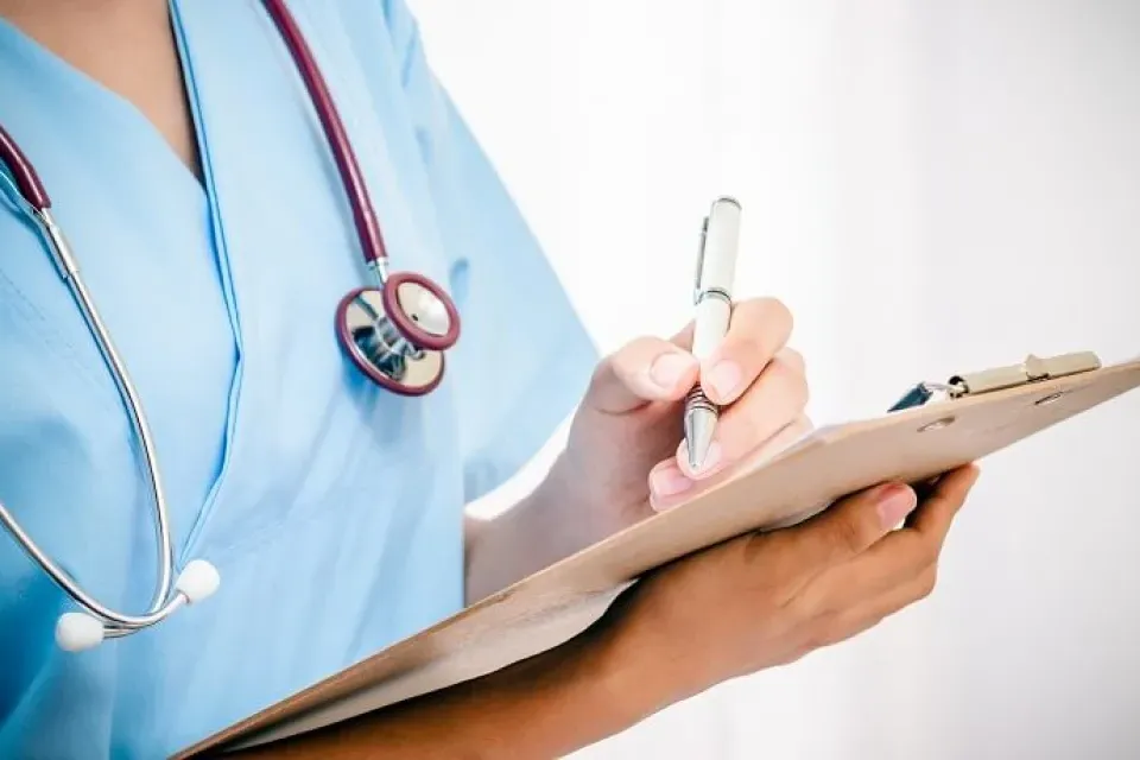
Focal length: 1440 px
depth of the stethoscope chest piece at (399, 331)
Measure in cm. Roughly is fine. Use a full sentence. The stethoscope chest piece at (399, 331) is at a depth of 68 cm.
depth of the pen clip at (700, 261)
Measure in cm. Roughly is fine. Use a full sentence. The pen clip at (700, 261) is at a depth of 66 cm.
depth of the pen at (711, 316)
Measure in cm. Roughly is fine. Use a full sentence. The pen at (711, 316) is at a depth of 64 cm.
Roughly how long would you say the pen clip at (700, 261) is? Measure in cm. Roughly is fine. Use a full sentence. Measured along its longest side, the pen clip at (700, 261) is about 4 cm.
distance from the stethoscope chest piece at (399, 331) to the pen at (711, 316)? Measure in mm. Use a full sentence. Measured in 3D, the distance from the stethoscope chest piece at (399, 331) to the pen at (711, 316) is 149 mm.
